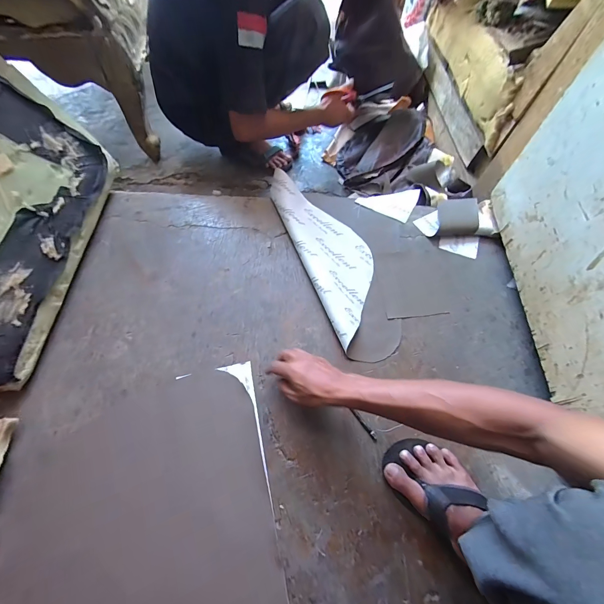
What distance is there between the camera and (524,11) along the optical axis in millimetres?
651

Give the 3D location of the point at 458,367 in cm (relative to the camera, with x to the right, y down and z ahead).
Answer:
(31.4, 13.1, 61.7)

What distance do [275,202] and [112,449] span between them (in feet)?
2.014

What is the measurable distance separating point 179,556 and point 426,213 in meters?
0.855

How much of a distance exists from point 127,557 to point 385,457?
17.09 inches

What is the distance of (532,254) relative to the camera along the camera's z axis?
605 millimetres

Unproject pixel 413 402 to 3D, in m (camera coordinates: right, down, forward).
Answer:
(0.142, 0.128, 0.391)

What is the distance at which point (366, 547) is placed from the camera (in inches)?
19.04

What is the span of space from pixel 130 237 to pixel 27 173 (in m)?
0.200

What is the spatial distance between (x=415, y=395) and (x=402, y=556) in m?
0.292

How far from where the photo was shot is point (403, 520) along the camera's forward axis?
19.70 inches

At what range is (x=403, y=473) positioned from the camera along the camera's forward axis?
0.513 metres

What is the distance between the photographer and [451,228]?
2.589 ft

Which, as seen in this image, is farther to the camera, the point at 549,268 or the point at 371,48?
the point at 371,48

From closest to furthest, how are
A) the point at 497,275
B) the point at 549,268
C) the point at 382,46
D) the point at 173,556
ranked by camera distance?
the point at 173,556, the point at 549,268, the point at 497,275, the point at 382,46

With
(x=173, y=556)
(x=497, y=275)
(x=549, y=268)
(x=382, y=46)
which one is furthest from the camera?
(x=382, y=46)

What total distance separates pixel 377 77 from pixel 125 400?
3.378 ft

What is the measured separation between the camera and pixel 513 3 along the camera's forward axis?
2.449 ft

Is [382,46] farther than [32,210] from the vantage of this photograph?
Yes

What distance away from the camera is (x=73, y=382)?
571 millimetres

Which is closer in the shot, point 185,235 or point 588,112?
point 588,112

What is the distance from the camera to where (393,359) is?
0.615 metres

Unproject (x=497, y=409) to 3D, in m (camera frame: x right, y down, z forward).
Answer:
(0.212, 0.116, 0.333)
